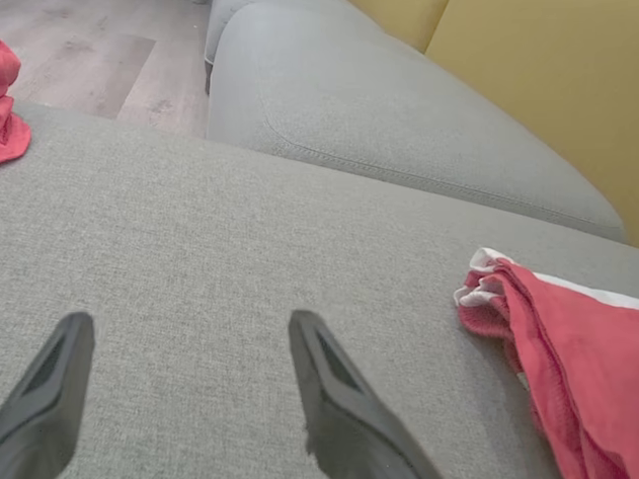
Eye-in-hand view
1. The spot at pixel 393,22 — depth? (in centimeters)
About 199.9 centimeters.
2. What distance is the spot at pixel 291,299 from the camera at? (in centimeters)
About 26.6 centimeters.
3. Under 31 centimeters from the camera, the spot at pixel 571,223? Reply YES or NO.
NO.
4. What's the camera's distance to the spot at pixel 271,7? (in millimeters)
About 1417 millimeters.
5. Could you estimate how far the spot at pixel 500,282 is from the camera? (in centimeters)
About 28.0 centimeters.
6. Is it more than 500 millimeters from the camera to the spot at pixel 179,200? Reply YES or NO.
NO.
